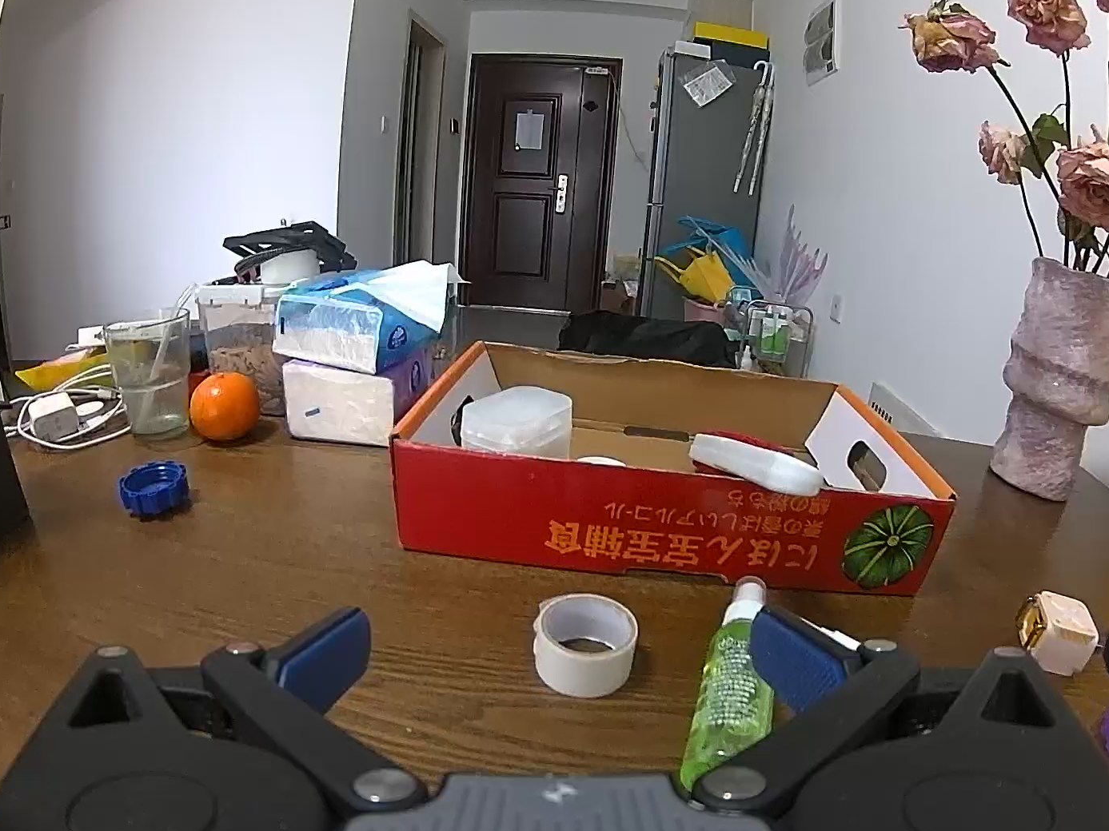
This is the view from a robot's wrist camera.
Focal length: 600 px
Input: Which way should the gripper drift, right or left, to steer clear of the blue cap near (154,489)?
1: right 2: left
Output: 1
Input: If the blue cap near (154,489) and the green spray bottle near (736,701) were slid sideways until both sat on one line of sight from the camera, which would be hidden behind the other, the blue cap near (154,489) or the green spray bottle near (736,701)?
1: the green spray bottle 2: the blue cap
Output: 2
Input: If I add a logo on one half, which half keeps it off the green spray bottle near (736,701), left or right?
1: right 2: left
Output: 2
Input: Which of the green spray bottle near (736,701) or the blue cap near (154,489) would come nearer the other if slid rightward in the camera's view?
1: the blue cap 2: the green spray bottle
Output: 1
